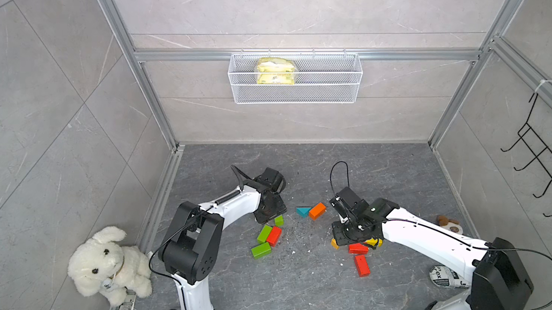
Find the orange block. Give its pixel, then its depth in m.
(318, 210), 0.981 m
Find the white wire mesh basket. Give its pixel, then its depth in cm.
(317, 81), 90.1 cm
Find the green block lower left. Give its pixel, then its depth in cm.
(258, 251), 88.7 cm
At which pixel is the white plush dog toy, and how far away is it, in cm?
(101, 265), 71.2 cm
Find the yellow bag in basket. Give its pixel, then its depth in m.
(271, 71), 0.892 m
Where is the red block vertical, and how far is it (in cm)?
(362, 267), 86.9 cm
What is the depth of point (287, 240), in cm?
94.0
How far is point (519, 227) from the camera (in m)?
0.83
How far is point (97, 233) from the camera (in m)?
0.76
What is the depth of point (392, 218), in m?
0.57
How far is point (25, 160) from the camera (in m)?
0.58
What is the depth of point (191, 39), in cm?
91.2
